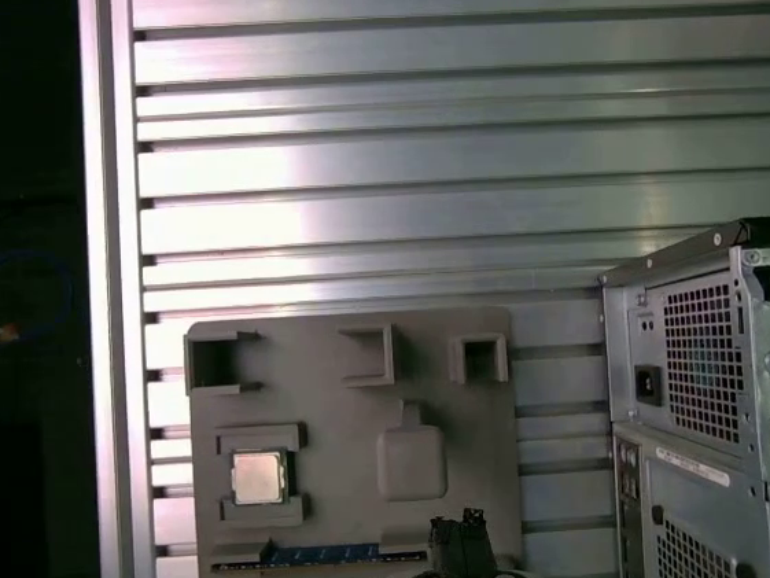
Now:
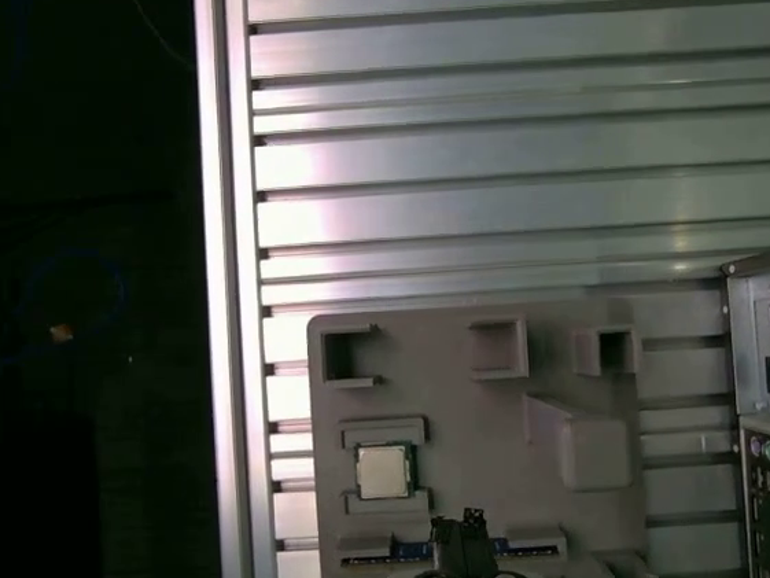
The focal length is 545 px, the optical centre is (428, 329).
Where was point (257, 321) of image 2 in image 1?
[139, 328]
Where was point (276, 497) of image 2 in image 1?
[157, 503]
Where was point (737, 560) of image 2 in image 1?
[612, 565]
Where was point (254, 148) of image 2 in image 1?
[138, 155]
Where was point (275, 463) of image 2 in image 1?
[156, 469]
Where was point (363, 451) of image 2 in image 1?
[238, 457]
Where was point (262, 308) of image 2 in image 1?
[145, 314]
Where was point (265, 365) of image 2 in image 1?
[147, 372]
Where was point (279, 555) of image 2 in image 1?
[158, 561]
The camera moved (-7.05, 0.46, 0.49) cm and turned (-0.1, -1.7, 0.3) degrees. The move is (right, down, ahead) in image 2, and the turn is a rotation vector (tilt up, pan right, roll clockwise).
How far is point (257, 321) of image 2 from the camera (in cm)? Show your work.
Same point in image 1: (139, 328)
Lens distortion: small
Corrected for the turn = (139, 328) rotated by (0.1, 1.7, -0.3) degrees = (159, 329)
Parallax in x = 159 − 257 = -98 px
Pixels from centre = 159 − 428 = -269 px
Depth = (focal length × move right − pixels from centre × move ahead) ÷ parallax = (545 × (-7.05) − (-269) × 0.49) ÷ (-98) = (-3842.25 − (-131.81)) ÷ (-98) = -3710.44 ÷ (-98) = 37.9 cm
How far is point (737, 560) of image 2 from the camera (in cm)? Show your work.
Same point in image 1: (612, 565)
Lens distortion: small
Corrected for the turn = (612, 565) rotated by (0.1, 1.7, -0.3) degrees = (631, 565)
Parallax in x = 631 − 737 = -106 px
Pixels from centre = 631 − 428 = 203 px
Depth = (focal length × move right − pixels from centre × move ahead) ÷ parallax = (545 × (-7.05) − 203 × 0.49) ÷ (-106) = (-3842.25 − 99.47) ÷ (-106) = -3941.72 ÷ (-106) = 37.2 cm
